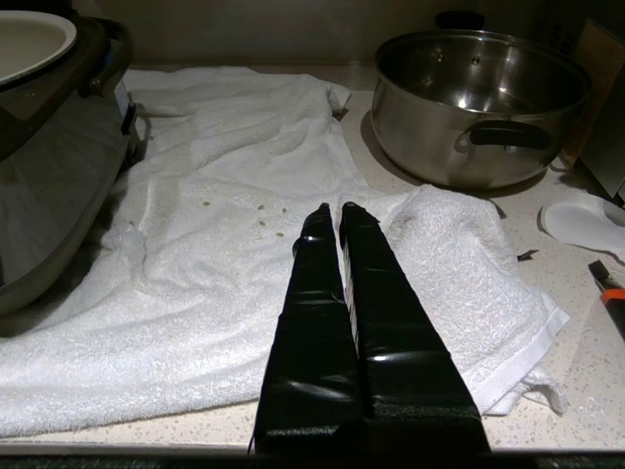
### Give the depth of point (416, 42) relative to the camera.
57.0 cm

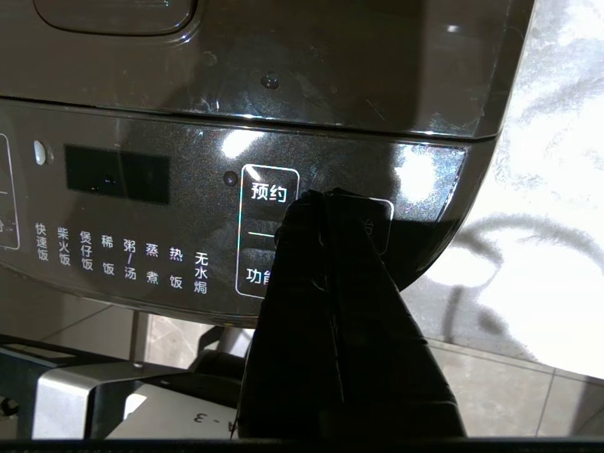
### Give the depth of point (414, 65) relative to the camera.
11.1 cm

